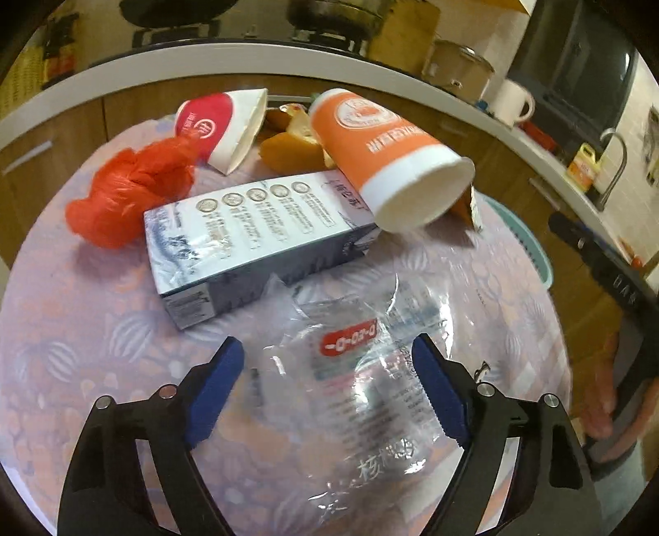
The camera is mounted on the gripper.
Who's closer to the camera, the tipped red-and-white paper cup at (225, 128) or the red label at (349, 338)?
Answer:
the red label
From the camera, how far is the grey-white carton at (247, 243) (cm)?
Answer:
roughly 10.8 centimetres
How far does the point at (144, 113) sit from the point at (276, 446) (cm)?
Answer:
roughly 43.6 centimetres
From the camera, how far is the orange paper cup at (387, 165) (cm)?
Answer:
roughly 12.0 centimetres
